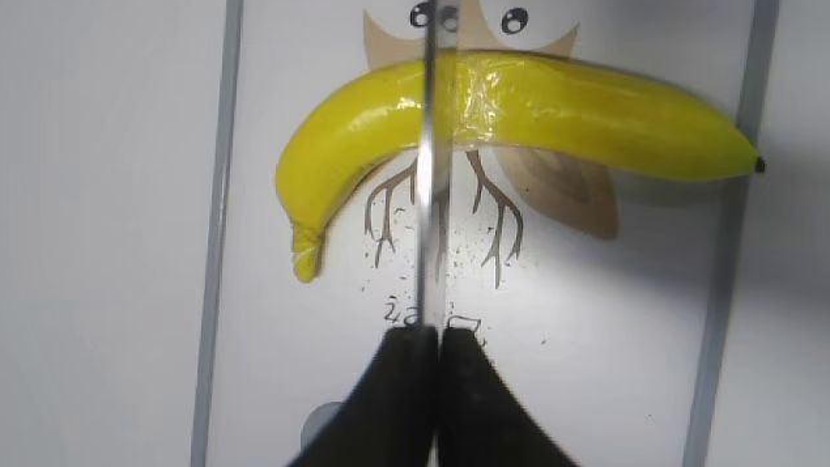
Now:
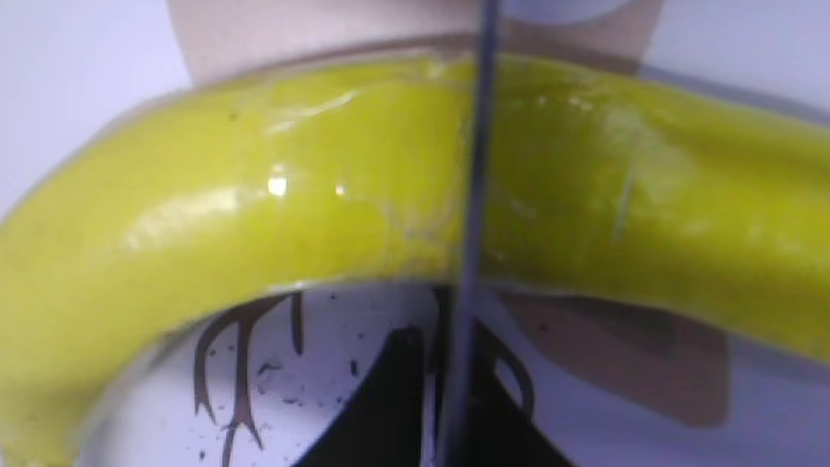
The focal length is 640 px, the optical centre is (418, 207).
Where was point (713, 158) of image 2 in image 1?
[581, 96]
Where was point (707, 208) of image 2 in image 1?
[577, 112]
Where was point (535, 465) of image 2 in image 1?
on the gripper
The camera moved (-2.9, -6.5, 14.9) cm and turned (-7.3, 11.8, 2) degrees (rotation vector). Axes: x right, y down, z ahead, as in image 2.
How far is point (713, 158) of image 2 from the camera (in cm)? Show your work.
Same point in image 1: (581, 96)
Lens distortion: small
Without the rotation = (581, 96) rotated by (7.3, -11.8, -2) degrees = (443, 11)
Shift in x = 443 - 713 = -270 px
Pixels from centre = 443 - 418 = 25 px
Depth = (focal length * move right - pixels from centre * move ahead) / shift = (640 * (-2.9) - 25 * 14.9) / (-270) = (-1856 - 372.5) / (-270) = -2228.5 / (-270) = 8.3 cm
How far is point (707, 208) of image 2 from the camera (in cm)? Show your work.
Same point in image 1: (577, 112)
Lens distortion: small
Without the rotation = (577, 112) rotated by (7.3, -11.8, -2) degrees = (440, 27)
Shift in x = 440 - 707 = -267 px
Pixels from centre = 440 - 418 = 22 px
Depth = (focal length * move right - pixels from centre * move ahead) / shift = (640 * (-2.9) - 22 * 14.9) / (-267) = (-1856 - 327.8) / (-267) = -2183.8 / (-267) = 8.2 cm
